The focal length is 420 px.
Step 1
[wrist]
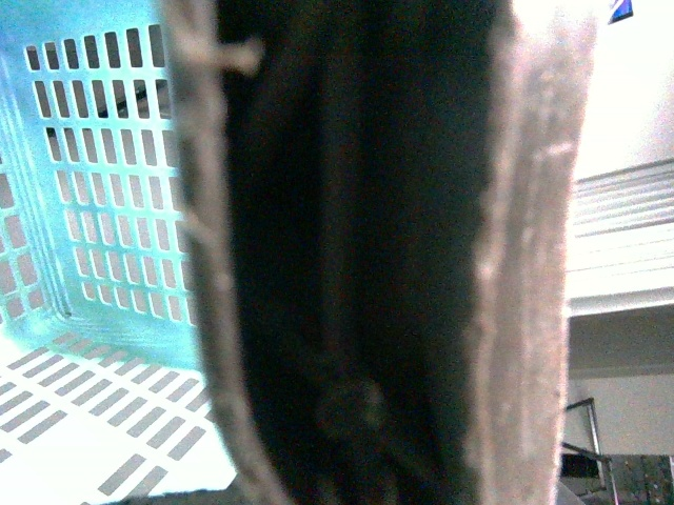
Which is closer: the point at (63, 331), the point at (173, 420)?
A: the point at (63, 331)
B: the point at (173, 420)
B
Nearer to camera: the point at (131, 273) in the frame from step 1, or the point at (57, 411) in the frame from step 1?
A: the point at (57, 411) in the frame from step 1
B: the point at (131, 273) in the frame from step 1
A
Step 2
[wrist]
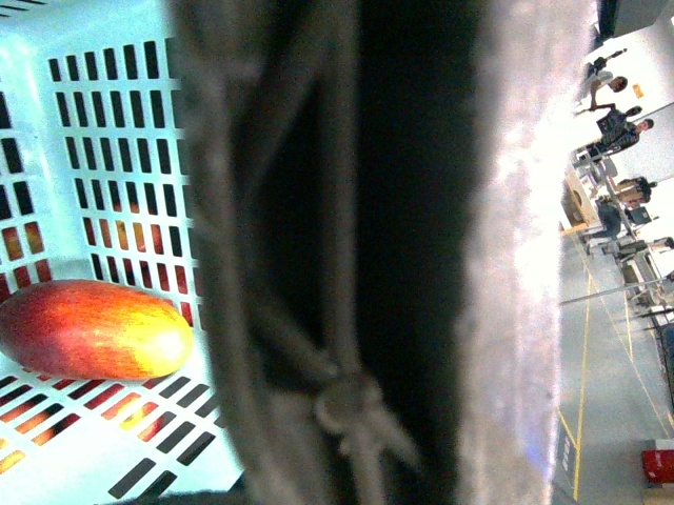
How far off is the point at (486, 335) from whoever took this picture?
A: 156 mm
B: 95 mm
B
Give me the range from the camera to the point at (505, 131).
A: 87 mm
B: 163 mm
A
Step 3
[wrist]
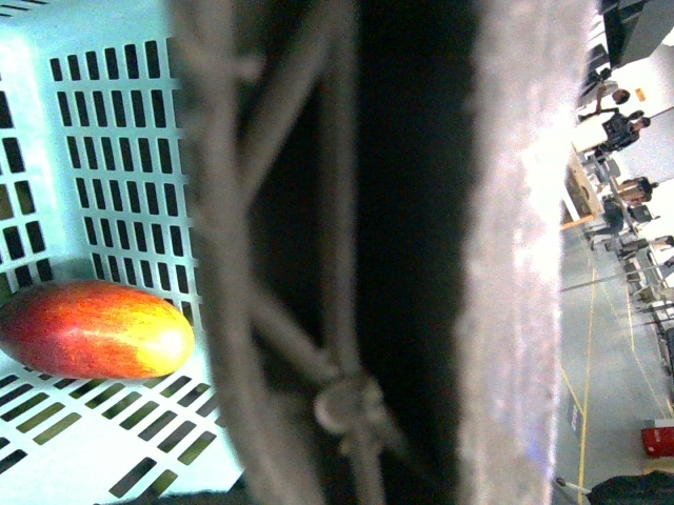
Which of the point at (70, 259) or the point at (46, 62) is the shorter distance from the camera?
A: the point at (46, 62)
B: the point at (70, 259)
A
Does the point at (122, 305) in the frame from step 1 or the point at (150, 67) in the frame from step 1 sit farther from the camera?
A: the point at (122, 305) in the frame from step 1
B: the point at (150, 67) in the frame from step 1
A
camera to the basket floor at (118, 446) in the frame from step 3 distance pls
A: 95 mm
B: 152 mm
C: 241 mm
C
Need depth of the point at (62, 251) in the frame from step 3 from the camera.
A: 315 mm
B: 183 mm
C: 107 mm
A
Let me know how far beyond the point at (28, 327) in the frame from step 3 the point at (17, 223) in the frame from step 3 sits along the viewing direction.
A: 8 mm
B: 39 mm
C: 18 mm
B
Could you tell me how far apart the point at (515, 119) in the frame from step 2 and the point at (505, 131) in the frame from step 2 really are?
3 mm
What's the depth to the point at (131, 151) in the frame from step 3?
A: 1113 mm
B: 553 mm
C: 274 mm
C
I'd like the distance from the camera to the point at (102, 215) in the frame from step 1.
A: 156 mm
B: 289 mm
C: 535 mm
B
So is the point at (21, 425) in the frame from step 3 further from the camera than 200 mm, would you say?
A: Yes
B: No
A
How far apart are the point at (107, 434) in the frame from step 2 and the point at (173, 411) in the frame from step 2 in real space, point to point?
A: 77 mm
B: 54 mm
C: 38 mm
C
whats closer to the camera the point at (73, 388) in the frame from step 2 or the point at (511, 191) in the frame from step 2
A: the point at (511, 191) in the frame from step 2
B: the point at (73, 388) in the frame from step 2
A
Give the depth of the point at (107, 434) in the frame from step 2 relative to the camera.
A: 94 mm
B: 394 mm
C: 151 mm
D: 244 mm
D
